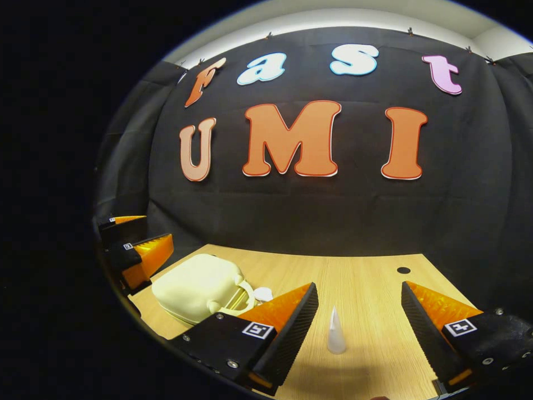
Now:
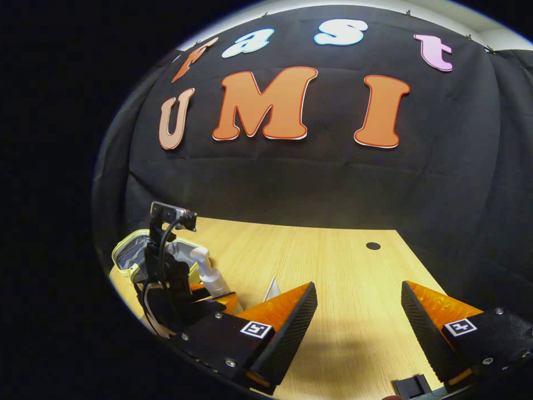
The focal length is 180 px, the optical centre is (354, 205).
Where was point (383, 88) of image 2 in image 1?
[404, 120]
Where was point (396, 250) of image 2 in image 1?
[426, 273]
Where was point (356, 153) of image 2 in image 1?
[384, 186]
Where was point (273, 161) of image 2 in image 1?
[306, 196]
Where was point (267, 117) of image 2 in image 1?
[298, 154]
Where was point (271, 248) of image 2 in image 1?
[309, 279]
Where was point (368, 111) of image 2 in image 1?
[392, 145]
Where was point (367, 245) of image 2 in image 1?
[398, 269]
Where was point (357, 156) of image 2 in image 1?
[385, 189]
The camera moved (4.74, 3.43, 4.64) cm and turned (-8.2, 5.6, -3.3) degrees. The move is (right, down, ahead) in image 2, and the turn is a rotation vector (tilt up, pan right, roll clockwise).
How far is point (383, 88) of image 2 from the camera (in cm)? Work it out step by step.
Same point in image 1: (404, 120)
Lens distortion: too large to triangulate
Estimated depth: about 49.7 cm
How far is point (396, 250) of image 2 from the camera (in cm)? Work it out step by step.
Same point in image 1: (426, 273)
Lens distortion: too large to triangulate
Estimated depth: about 62.5 cm
